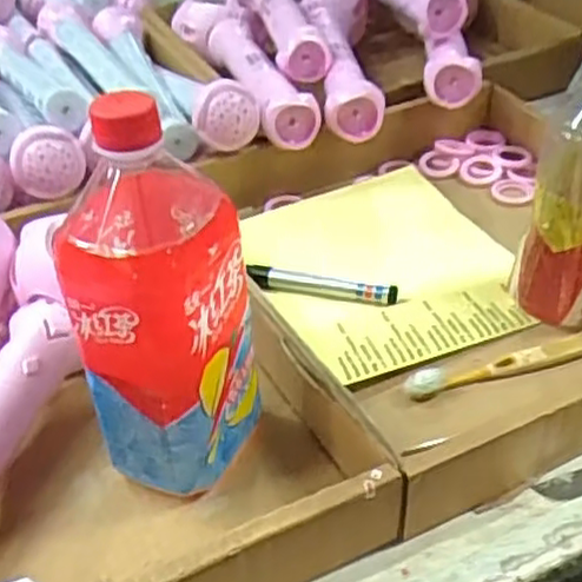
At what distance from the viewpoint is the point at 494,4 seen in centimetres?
106.4

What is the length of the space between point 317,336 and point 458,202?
246 mm

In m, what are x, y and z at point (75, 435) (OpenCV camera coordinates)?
(-0.137, 0.092, 0.519)

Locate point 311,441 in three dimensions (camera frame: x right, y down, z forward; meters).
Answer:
(0.013, 0.093, 0.502)

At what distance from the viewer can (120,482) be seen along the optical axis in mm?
475

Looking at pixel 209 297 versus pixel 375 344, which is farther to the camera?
pixel 375 344

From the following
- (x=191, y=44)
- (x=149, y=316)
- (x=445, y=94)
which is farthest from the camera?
(x=191, y=44)

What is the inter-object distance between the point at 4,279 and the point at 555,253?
0.364 meters

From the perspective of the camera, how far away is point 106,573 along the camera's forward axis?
1.410 feet

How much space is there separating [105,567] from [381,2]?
0.735 metres

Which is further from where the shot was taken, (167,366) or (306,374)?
(306,374)

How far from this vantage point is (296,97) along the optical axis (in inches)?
26.85

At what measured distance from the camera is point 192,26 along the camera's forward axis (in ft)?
2.889

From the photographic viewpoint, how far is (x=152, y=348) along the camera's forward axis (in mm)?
397

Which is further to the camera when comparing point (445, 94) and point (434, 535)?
point (445, 94)

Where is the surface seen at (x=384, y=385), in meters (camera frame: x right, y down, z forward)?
(0.062, 0.063, 0.536)

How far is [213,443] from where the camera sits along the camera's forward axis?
450 millimetres

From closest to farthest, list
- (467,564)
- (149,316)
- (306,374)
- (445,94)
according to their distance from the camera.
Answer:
1. (149,316)
2. (467,564)
3. (306,374)
4. (445,94)

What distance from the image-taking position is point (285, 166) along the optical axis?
723 mm

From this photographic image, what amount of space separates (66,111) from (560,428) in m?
0.438

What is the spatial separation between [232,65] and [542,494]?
0.545m

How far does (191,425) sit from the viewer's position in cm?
43.9

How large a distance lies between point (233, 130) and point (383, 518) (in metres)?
0.369
